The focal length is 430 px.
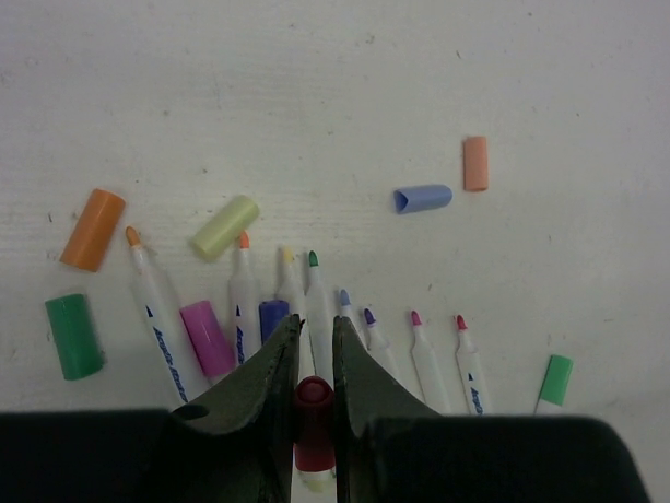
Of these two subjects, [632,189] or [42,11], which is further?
[632,189]

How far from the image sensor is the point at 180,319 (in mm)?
177

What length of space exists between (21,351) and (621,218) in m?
0.364

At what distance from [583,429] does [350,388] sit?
0.058m

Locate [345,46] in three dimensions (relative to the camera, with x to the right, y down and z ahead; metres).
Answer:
(0.006, -0.105, 0.217)

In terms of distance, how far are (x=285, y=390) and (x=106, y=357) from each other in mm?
109

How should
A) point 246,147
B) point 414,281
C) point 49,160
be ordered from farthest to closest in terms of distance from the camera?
point 414,281 → point 246,147 → point 49,160

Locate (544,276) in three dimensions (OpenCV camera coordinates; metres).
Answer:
(0.136, 0.016, 0.270)

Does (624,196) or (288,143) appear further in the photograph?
(624,196)

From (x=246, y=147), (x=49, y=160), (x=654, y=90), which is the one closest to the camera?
(x=49, y=160)

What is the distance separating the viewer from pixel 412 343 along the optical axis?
226 mm

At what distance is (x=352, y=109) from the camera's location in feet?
0.712

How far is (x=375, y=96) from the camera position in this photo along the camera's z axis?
0.223 meters

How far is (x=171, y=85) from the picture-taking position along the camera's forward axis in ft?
0.596

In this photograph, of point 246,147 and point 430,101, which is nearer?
point 246,147

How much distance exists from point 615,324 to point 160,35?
0.333m

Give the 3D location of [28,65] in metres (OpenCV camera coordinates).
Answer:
(-0.114, -0.070, 0.161)

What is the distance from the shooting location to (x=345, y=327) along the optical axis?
0.131 metres

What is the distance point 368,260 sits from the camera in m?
0.217

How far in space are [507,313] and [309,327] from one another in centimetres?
13.0

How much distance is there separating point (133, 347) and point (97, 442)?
154 millimetres

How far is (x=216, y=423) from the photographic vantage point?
6.7 centimetres

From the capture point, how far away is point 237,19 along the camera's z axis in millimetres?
195
